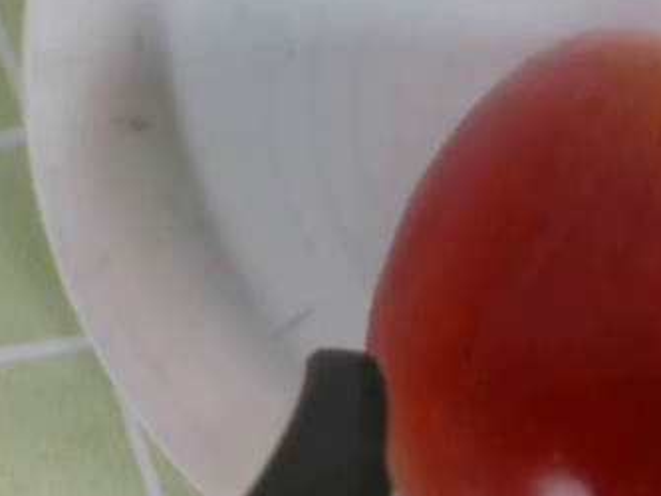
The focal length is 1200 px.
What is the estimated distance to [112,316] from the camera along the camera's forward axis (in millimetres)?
198

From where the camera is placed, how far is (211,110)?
0.647 ft

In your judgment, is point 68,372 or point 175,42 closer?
point 175,42

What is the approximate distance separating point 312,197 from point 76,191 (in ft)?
0.128

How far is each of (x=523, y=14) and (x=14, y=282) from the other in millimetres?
101

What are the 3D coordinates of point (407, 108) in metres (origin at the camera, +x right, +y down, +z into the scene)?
(0.012, -0.023, 0.193)

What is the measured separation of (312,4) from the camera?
0.189 metres

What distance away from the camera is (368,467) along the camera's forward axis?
89 mm

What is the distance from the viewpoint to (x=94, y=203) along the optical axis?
19.4cm

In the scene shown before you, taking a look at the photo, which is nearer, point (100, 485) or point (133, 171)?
point (133, 171)

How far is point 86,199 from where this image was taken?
19.3 centimetres

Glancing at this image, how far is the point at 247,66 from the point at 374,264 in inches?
1.57

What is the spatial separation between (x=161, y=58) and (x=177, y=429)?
62 mm

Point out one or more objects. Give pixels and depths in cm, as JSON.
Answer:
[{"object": "plate", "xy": [263, 0], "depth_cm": 18.9}]

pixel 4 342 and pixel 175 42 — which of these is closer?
pixel 175 42

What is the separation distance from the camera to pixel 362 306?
0.207m

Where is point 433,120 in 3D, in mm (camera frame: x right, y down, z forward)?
(17, -21, 194)

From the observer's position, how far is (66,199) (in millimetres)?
190
